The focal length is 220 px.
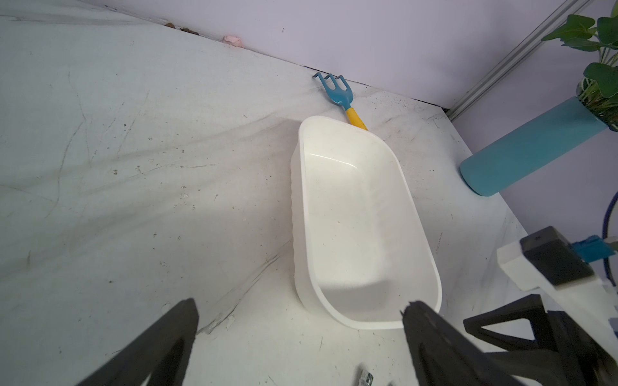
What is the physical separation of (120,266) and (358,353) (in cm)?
24.6

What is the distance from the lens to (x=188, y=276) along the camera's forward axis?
20.6cm

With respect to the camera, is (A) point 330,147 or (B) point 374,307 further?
(A) point 330,147

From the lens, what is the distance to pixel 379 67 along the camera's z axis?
534mm

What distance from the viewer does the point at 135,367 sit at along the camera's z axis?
0.208 feet

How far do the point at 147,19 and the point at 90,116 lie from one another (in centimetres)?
22.1

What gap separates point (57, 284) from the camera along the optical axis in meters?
0.169

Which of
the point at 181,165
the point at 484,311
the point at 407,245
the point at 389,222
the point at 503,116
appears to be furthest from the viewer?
the point at 503,116

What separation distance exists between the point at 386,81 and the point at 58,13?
0.622 meters

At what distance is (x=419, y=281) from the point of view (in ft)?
0.849

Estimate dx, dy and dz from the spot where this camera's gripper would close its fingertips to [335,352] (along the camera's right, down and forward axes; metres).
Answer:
(0.032, 0.107, 0.129)

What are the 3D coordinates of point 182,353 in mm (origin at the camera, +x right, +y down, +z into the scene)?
(-48, 60, 86)

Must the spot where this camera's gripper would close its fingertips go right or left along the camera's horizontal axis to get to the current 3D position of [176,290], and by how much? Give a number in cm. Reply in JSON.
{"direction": "left", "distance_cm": 11.6}

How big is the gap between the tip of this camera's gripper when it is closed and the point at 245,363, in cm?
14.3

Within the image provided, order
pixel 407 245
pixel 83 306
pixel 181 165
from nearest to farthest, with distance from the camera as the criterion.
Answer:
pixel 83 306 → pixel 181 165 → pixel 407 245

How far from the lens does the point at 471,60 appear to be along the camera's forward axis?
58.7 centimetres

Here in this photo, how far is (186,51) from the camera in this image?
355mm

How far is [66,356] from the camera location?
0.154m

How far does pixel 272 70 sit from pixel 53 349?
0.442 m

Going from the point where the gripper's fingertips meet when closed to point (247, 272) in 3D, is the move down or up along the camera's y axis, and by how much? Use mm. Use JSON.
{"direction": "down", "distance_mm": 30}

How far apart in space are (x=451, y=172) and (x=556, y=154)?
17.0 cm

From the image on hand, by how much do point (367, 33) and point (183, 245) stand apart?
0.503m

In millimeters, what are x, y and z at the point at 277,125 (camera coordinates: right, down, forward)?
(-44, -99, 356)

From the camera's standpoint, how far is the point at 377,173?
35.5 centimetres

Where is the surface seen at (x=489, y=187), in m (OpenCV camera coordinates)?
(0.427, -0.007, 0.498)

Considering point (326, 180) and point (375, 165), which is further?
point (375, 165)
